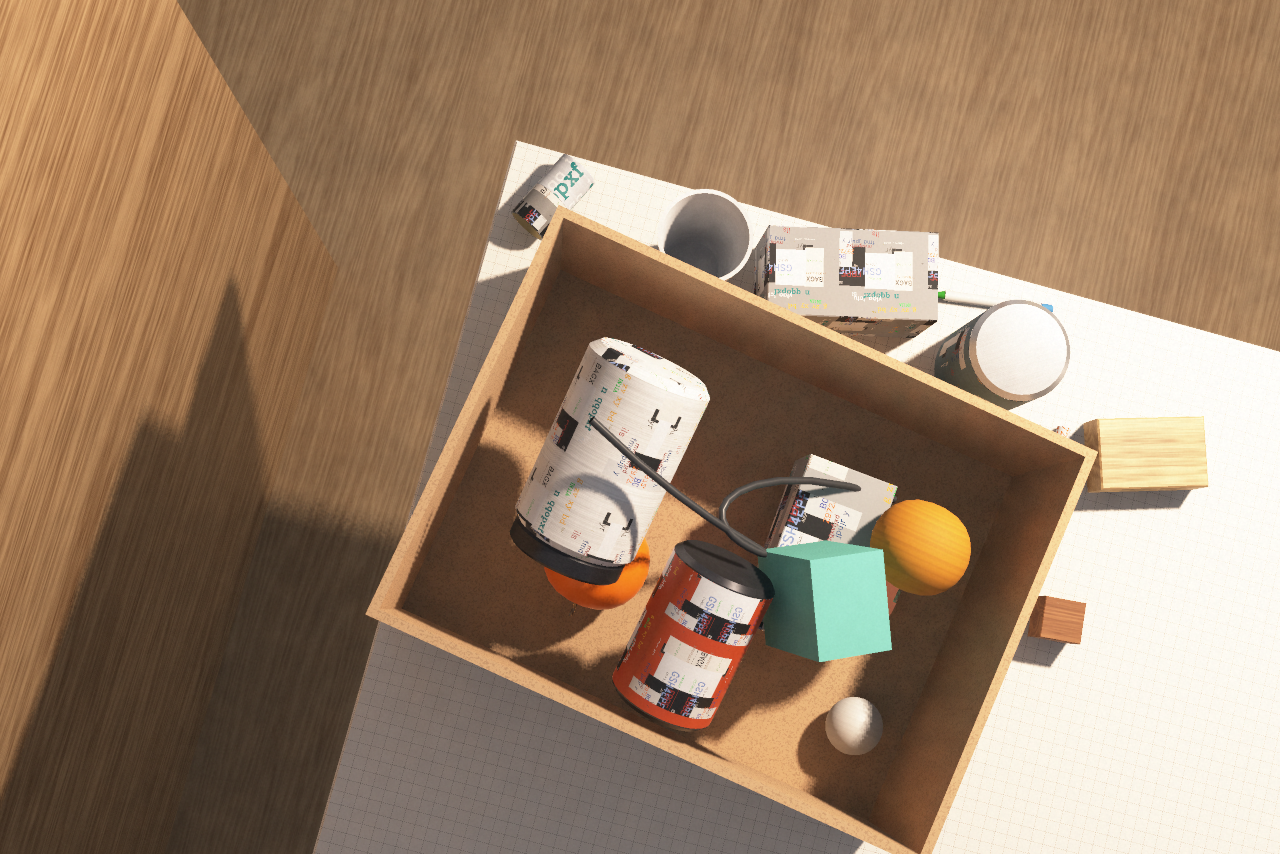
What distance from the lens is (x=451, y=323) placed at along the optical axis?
2.080m

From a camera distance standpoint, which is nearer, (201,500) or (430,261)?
(201,500)

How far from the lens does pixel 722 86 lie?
7.015ft

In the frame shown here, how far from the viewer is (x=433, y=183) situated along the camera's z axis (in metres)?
2.099

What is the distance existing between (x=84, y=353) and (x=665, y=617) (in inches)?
18.82

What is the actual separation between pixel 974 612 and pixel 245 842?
1.173 metres

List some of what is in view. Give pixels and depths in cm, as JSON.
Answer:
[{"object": "ball", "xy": [854, 726], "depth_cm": 116.5}, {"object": "cup", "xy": [707, 232], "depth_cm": 121.1}]

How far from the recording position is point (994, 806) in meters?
1.210

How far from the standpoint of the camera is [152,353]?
1.340 meters

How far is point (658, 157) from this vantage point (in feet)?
6.962

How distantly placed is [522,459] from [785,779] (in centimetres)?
31.4

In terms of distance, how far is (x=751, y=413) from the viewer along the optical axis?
4.031ft

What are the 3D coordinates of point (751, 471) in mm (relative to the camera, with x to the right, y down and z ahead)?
(86, 34, 1224)

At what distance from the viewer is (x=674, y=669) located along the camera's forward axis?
40.88 inches

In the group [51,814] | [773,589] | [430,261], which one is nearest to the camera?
[773,589]

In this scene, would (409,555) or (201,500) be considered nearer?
(409,555)

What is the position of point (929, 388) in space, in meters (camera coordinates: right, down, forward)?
(0.196, -0.026, 1.077)

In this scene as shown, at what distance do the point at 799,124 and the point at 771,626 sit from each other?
119.5 cm
